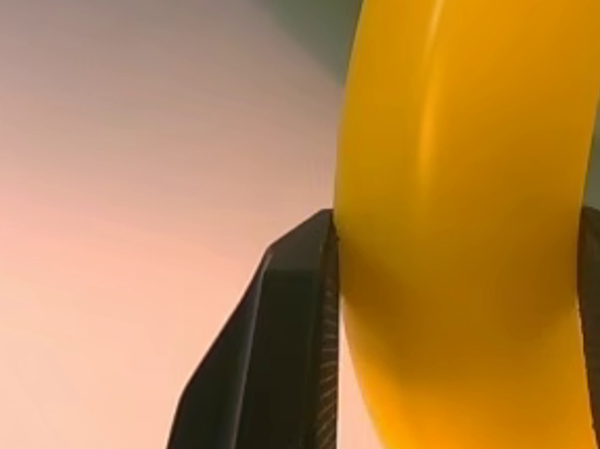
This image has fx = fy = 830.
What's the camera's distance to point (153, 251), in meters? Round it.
0.19m, roughly.

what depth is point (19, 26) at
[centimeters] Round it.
Maybe 17cm.

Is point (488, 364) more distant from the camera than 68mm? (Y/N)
Y

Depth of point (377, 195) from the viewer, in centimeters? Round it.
Somewhere near 11cm.

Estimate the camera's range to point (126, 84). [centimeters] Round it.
Depth: 18cm.

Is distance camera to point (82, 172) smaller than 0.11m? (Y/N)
N

